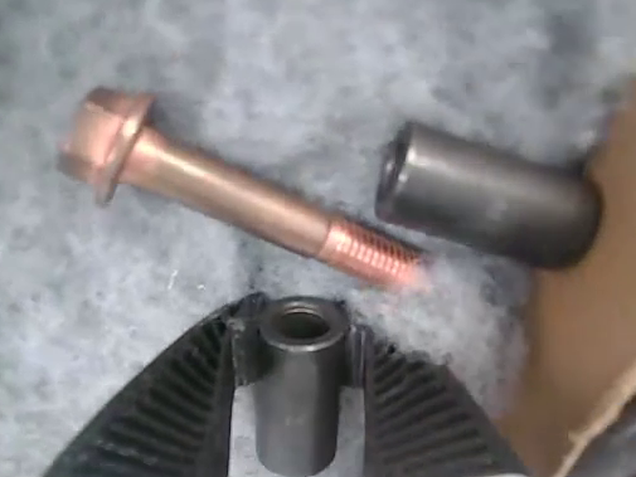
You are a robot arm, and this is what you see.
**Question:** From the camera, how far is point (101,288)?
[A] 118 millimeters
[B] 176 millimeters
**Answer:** A

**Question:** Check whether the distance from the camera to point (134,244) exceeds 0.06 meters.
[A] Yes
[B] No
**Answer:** A

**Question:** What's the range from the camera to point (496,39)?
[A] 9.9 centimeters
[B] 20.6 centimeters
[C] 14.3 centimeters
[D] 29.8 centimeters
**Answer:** A

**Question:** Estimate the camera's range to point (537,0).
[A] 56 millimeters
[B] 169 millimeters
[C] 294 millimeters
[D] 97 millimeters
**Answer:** D

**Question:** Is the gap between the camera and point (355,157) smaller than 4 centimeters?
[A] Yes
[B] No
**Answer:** B

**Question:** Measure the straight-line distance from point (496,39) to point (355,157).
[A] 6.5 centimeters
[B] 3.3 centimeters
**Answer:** B

